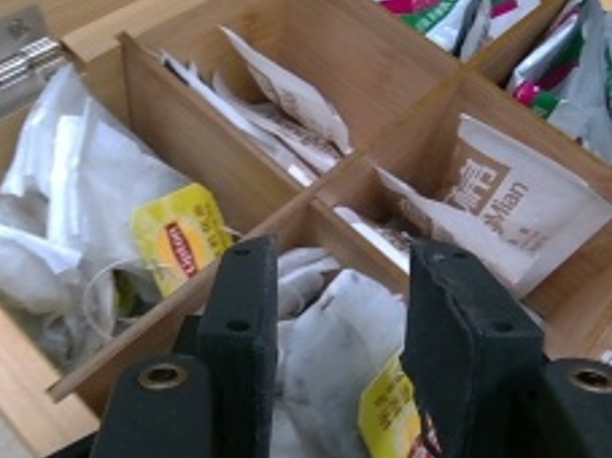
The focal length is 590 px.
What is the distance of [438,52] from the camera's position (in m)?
0.179

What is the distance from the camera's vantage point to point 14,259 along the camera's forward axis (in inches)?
4.78

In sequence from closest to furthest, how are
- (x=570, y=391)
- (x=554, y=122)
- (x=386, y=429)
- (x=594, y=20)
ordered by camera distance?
(x=570, y=391)
(x=386, y=429)
(x=554, y=122)
(x=594, y=20)

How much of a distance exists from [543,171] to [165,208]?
10.3cm

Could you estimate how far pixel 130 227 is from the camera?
0.449 feet

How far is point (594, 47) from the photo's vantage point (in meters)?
0.192

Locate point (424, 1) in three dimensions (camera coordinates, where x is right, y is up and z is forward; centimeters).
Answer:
(4.3, 8.3, 21.9)

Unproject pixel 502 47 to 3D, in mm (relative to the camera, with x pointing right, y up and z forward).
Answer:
(62, 57, 187)

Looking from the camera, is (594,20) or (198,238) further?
(594,20)

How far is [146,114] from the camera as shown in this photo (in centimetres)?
17.2

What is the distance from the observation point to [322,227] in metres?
0.143

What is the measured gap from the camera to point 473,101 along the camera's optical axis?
0.568ft

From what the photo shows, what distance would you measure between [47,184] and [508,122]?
0.407 ft

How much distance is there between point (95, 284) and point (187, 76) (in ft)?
0.204

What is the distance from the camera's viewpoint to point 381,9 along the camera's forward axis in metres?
0.187

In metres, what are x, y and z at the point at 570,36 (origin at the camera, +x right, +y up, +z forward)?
(0.087, 0.063, 0.196)

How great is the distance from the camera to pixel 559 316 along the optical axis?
175mm

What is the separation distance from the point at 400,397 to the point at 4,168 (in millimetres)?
114

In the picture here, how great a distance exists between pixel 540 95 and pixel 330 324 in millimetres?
101

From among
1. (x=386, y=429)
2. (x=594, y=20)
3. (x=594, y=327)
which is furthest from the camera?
(x=594, y=20)

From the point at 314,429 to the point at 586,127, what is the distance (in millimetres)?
117

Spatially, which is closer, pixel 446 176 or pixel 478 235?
pixel 478 235

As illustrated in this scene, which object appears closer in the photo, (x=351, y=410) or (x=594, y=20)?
(x=351, y=410)
